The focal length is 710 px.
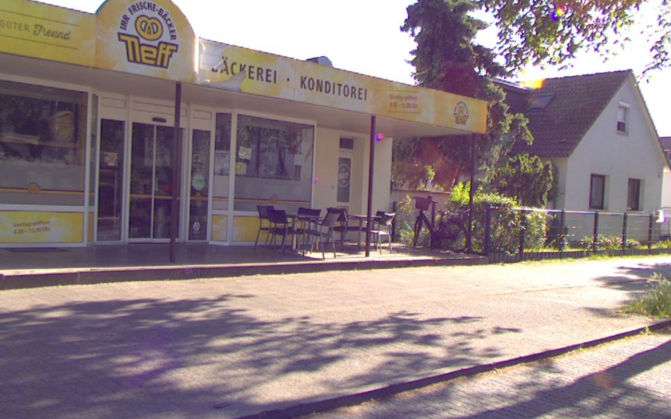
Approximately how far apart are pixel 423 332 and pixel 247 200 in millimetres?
6941

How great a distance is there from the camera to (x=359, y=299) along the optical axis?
924cm

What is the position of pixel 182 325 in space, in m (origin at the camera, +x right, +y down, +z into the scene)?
(-1.51, 1.10, 6.80)

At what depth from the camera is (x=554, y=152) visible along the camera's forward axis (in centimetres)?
2108

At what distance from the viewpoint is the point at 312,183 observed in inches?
592

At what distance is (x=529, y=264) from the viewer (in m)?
16.1

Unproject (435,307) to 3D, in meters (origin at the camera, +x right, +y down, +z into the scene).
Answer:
(1.23, 1.18, 9.05)

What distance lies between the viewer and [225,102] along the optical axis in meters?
13.4

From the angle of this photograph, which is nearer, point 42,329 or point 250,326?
point 42,329

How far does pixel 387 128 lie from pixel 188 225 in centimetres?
561

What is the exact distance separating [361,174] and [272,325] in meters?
10.8

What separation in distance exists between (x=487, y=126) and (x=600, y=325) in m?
8.16

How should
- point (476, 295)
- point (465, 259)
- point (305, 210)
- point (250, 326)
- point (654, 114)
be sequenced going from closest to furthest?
point (250, 326), point (476, 295), point (305, 210), point (465, 259), point (654, 114)

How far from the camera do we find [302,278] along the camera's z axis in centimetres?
1061

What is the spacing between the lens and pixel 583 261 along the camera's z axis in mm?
17601

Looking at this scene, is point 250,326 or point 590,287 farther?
point 590,287

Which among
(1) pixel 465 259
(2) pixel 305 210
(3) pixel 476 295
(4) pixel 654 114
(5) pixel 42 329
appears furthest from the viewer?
(4) pixel 654 114

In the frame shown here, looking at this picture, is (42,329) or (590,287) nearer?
(42,329)

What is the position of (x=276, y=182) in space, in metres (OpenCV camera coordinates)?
(-1.22, -0.53, 14.29)

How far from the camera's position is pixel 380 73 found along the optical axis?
538 inches

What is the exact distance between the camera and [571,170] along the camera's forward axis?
2520cm

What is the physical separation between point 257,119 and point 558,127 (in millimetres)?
14352

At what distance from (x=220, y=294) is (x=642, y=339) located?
16.1 feet
